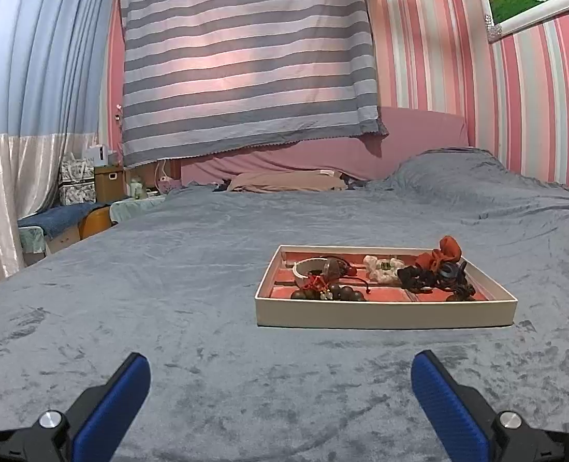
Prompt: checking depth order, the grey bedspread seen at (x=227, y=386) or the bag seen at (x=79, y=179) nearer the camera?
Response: the grey bedspread

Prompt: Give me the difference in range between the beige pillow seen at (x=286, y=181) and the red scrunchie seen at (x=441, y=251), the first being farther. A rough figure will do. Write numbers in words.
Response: one hundred thirty-one centimetres

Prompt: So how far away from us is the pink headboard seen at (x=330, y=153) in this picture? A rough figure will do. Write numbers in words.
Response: one hundred ninety-nine centimetres

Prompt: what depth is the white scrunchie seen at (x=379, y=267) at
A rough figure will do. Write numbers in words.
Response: fifty-one centimetres

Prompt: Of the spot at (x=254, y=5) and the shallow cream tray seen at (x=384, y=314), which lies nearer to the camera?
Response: the shallow cream tray seen at (x=384, y=314)

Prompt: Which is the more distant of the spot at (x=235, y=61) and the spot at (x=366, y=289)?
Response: the spot at (x=235, y=61)

